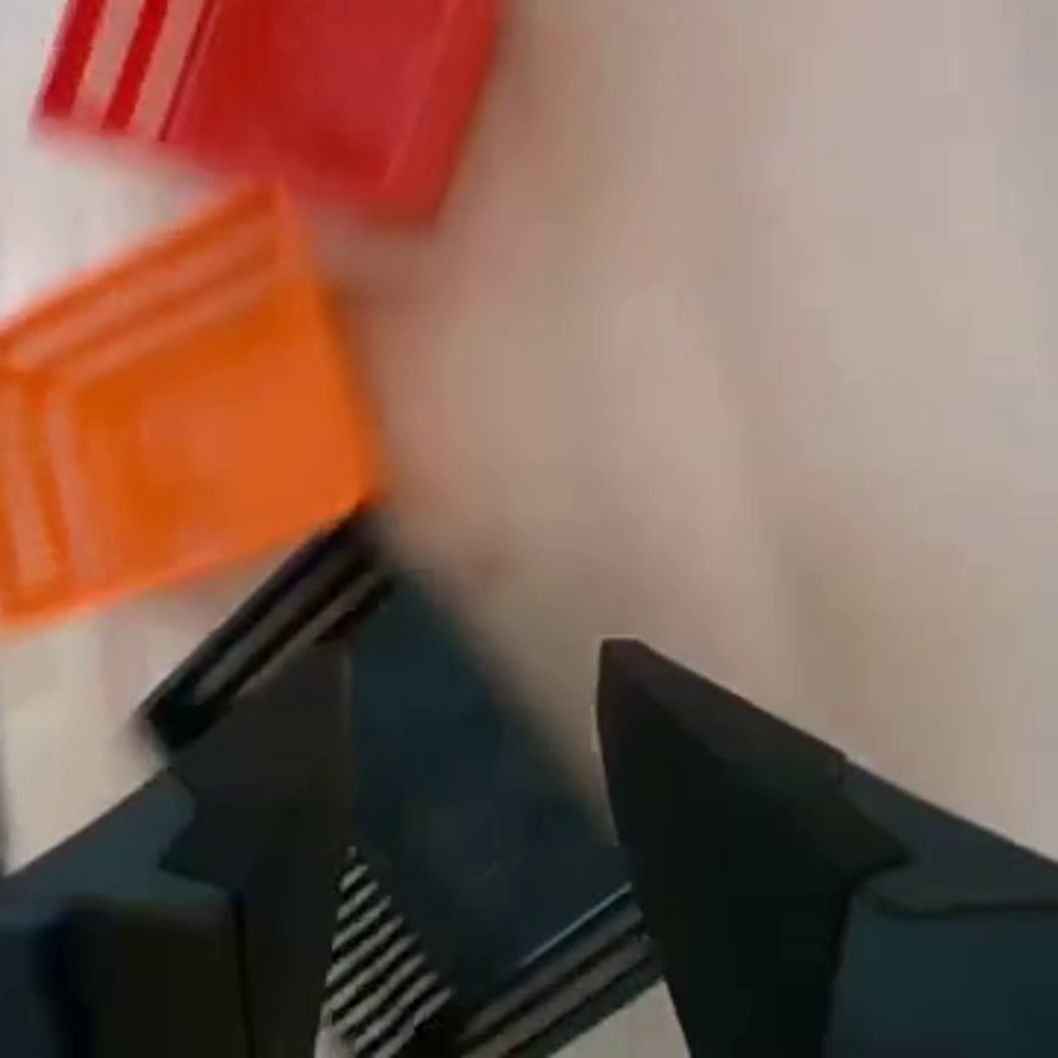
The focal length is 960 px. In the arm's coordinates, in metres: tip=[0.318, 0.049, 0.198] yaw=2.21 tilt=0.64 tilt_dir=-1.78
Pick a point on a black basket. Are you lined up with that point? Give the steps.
Black basket: pixel (462, 809)
Going straight down, the gripper lands at: (734, 656)
Gap right in the image ≈ -0.090 m
Gap up in the image ≈ -0.054 m
Image right, in the arm's axes = (cos(yaw), sin(yaw)) = (cos(2.21), sin(2.21)) = (-0.597, 0.803)
Image up, in the arm's axes = (-sin(yaw), cos(yaw)) = (-0.803, -0.597)
Move = gap right · image right + gap up · image up = -0.090 · (-0.597, 0.803) + (-0.054) · (-0.803, -0.597) = (0.097, -0.040) m
New position = tip + move = (0.318, 0.049) + (0.097, -0.040) = (0.415, 0.009) m
Length of the move = √(0.097² + (-0.040)²) = 0.105 m
Lined up (within 0.02 m)? 0.105 ≥ 0.02, so no
